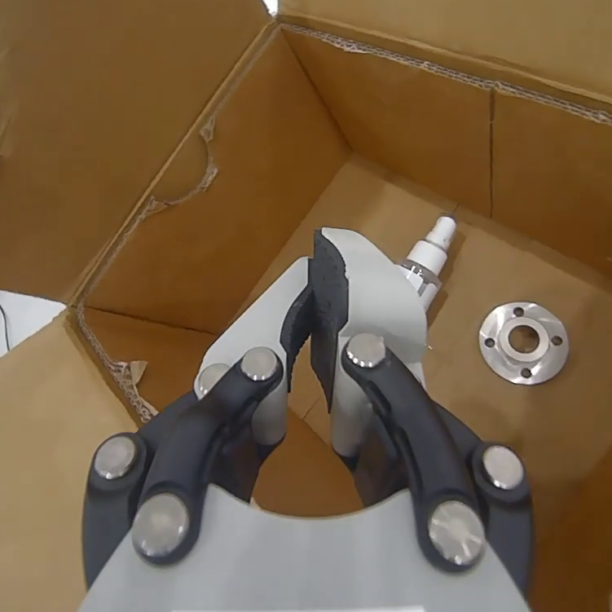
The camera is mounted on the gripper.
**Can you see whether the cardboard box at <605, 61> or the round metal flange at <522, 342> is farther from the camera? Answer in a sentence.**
As for the cardboard box at <605, 61> and the round metal flange at <522, 342>, the farther away is the round metal flange.

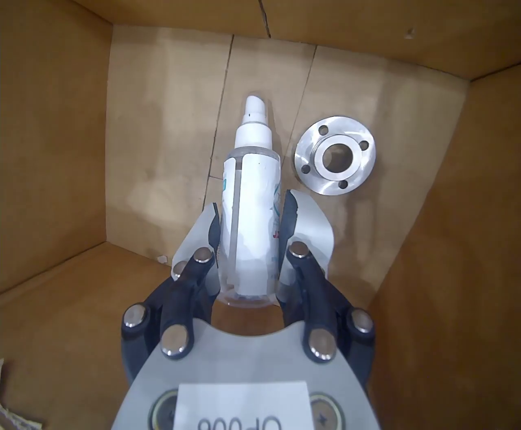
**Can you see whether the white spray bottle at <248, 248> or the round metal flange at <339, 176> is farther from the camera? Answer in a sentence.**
As for the white spray bottle at <248, 248> and the round metal flange at <339, 176>, the farther away is the round metal flange.

